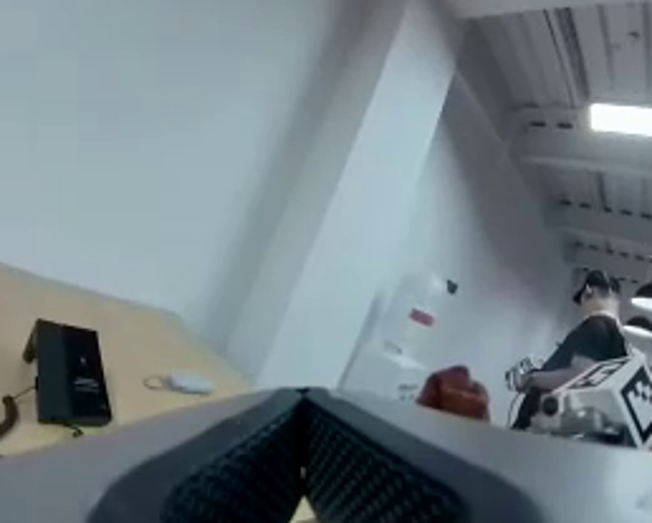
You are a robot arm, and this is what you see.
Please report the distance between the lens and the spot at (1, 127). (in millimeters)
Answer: 802 millimeters
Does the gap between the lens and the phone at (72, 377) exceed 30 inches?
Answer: nope
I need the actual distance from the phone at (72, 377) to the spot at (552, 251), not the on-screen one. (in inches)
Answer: 226.3 inches
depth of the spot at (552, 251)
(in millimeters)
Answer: 5033 millimeters
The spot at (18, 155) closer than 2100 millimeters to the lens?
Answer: yep
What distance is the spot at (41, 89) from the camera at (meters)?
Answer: 0.846 meters
